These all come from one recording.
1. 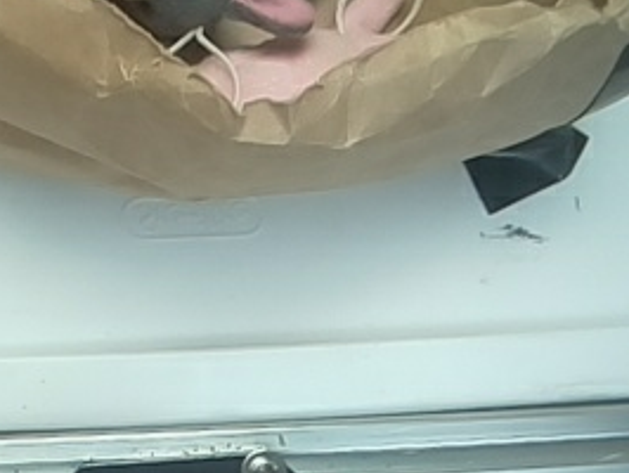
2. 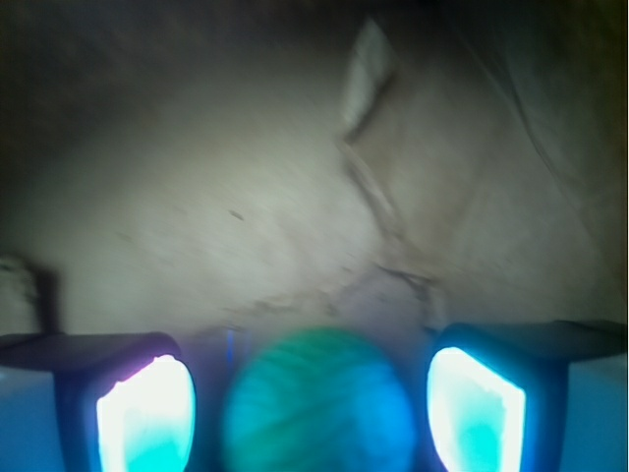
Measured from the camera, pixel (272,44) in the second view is 102mm away.
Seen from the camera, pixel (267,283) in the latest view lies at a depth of 99mm.
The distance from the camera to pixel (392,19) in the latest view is 101mm.
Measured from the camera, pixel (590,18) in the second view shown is 88mm away.
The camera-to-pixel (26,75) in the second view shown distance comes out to 103mm.
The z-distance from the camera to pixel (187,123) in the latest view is 103mm.
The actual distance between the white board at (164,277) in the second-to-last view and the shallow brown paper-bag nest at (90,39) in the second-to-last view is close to 137mm.
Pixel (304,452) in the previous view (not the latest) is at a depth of 286mm.
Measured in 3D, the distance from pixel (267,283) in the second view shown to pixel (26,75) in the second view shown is 112mm.
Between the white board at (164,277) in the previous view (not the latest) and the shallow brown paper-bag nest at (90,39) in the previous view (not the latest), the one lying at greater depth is the white board.
